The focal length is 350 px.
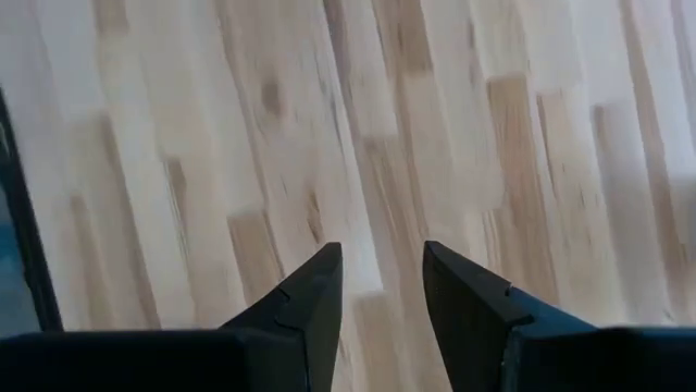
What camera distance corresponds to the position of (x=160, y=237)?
1.115ft

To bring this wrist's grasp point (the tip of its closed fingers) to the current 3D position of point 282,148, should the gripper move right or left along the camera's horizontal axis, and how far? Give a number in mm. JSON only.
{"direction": "left", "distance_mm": 80}

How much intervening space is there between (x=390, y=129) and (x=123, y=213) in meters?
0.270

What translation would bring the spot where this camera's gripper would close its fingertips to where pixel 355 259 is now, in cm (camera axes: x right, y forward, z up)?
(-1.1, 23.0, -4.2)

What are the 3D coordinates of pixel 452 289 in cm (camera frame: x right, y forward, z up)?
(2.3, 8.1, -2.1)

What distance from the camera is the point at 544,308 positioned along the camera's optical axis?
0.065m

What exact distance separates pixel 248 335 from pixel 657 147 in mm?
422

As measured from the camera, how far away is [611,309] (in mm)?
339

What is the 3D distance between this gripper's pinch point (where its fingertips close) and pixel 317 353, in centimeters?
4.7

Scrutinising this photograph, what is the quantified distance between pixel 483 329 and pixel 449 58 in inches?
12.20

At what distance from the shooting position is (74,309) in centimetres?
34.4

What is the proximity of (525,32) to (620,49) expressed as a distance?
0.090m

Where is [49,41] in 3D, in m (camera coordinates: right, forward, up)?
(-0.289, 0.330, 0.146)

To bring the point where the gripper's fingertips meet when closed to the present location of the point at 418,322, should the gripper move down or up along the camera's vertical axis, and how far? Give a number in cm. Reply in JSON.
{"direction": "down", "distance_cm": 10.3}

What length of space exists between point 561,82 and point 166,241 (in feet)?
1.328

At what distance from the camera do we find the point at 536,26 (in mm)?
326

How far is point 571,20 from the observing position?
1.066 feet

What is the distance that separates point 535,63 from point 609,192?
14.1 centimetres

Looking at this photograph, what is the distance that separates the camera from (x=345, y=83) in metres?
0.330

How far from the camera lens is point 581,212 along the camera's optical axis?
33.4 cm

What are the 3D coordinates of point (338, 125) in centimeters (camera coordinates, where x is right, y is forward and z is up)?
(-1.5, 33.3, 6.7)

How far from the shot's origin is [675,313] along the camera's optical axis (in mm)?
338
